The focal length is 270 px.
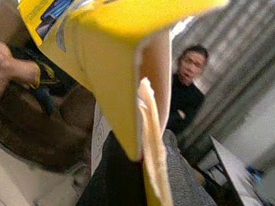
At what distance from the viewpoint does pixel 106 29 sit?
0.235 feet

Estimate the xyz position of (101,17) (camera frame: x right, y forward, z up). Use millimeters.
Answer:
(-10, 78, 24)

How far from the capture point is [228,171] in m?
1.164

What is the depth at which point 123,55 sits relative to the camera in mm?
69

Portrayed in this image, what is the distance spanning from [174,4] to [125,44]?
1.6 centimetres

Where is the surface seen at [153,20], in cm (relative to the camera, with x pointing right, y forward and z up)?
(0.4, 6.7, 2.0)

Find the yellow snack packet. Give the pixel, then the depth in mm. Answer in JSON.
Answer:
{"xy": [104, 37], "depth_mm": 74}

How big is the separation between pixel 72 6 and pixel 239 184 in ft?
3.745

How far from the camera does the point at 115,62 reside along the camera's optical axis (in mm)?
73

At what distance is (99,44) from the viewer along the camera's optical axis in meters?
0.077

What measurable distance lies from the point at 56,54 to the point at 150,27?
81mm

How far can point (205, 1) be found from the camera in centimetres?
6.7

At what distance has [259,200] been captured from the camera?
1092 mm

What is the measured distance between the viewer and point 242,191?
104.0 cm
